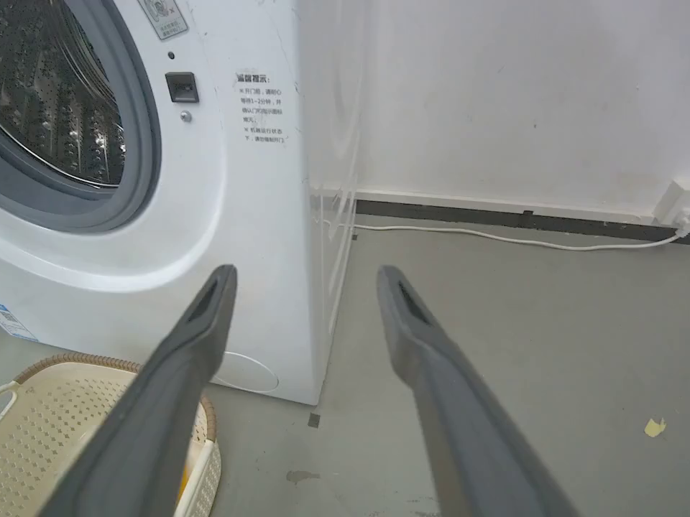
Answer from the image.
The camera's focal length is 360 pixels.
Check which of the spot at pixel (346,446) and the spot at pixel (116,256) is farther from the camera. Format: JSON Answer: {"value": "spot at pixel (346,446)"}
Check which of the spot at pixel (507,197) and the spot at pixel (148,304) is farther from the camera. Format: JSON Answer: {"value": "spot at pixel (507,197)"}
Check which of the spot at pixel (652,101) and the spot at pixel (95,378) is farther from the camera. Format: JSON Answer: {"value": "spot at pixel (652,101)"}
